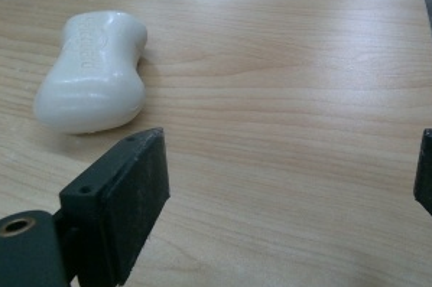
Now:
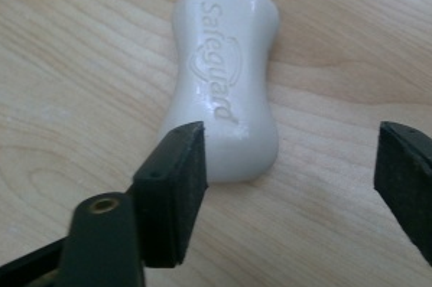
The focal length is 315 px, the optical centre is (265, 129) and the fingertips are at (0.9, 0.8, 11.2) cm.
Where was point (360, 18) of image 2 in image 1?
[218, 33]
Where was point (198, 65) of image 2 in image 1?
[72, 45]
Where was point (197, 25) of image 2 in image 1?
[74, 28]
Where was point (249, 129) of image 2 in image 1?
[111, 72]
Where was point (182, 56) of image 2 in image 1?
[61, 48]
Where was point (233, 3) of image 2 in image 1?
[102, 15]
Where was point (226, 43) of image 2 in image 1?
[95, 33]
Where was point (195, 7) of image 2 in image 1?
[74, 21]
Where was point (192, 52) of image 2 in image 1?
[68, 40]
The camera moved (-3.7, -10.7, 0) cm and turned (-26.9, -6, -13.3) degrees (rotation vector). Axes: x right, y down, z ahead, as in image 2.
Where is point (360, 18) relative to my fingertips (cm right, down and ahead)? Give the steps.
In image 1: (218, 33)
Lens distortion: small
Without the rotation = (218, 33) rotated by (26.9, 6, 13.3) degrees = (294, -179)
Shift in y = -179 - 18 = -197 px
Pixels from centre = -179 - 129 = -308 px
Depth = (focal length * move down - pixels from centre * move ahead) / shift = (315 * (-10.7) - (-308) * 0) / (-197) = (-3370.5 - 0) / (-197) = -3370.5 / (-197) = 17.1 cm
Right of the camera = (x - centre x) * depth / focal length = (360 - 265) * 17.1 / 315 = 5.2 cm
Down from the camera = (y - centre y) * depth / focal length = (18 - 129) * 17.1 / 315 = -6.0 cm
Offset = (right, down, depth) - fingertips = (5.2, -6.0, 17.1) - (0.9, 0.8, 11.2) = (4.3, -6.8, 5.9) cm
Between the fingers? no
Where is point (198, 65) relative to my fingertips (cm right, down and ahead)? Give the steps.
In image 1: (72, 45)
Lens distortion: small
Without the rotation = (72, 45) rotated by (26.9, 6, 13.3) degrees = (111, -195)
Shift in y = -195 - 65 = -260 px
Pixels from centre = -195 - 129 = -324 px
Depth = (focal length * move down - pixels from centre * move ahead) / shift = (315 * (-10.7) - (-324) * 0) / (-260) = (-3370.5 - 0) / (-260) = -3370.5 / (-260) = 13.0 cm
Right of the camera = (x - centre x) * depth / focal length = (198 - 265) * 13.0 / 315 = -2.8 cm
Down from the camera = (y - centre y) * depth / focal length = (65 - 129) * 13.0 / 315 = -2.6 cm
Offset = (right, down, depth) - fingertips = (-2.8, -2.6, 13.0) - (0.9, 0.8, 11.2) = (-3.7, -3.4, 1.8) cm
Between the fingers? no
